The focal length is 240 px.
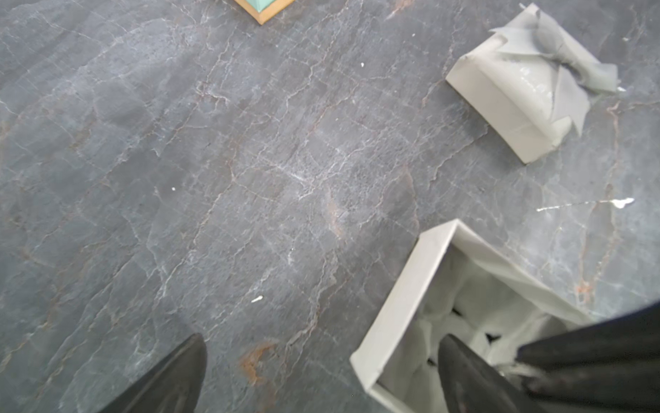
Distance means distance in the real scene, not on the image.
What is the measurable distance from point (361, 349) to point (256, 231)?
75 millimetres

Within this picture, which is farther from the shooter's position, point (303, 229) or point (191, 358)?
point (303, 229)

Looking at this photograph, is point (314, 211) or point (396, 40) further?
point (396, 40)

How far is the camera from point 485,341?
113 mm

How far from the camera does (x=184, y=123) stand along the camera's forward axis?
13.8cm

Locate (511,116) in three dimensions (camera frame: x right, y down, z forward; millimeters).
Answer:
(110, -51, 149)

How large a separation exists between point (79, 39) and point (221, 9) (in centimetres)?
8.8

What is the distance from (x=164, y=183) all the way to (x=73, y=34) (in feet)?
0.374

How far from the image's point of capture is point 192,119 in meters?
0.140

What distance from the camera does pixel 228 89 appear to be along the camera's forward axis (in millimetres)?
147

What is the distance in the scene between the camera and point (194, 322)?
0.376 feet

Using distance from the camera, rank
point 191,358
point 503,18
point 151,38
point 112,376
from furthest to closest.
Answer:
point 503,18 → point 151,38 → point 112,376 → point 191,358

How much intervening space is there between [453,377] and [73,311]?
16.6 centimetres

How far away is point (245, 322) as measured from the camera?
117mm

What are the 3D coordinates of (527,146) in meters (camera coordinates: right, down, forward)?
(0.120, -0.034, 0.150)

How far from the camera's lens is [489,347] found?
113 millimetres

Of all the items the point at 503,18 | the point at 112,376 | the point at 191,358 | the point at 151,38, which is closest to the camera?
the point at 191,358

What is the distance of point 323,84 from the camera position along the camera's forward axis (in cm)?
15.5

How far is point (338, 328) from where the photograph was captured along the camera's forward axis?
121mm

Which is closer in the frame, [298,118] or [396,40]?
[298,118]

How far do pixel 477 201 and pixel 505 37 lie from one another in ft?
0.313

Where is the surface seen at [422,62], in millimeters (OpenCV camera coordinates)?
(64, -93, 168)

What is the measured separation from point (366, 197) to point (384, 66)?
0.292ft
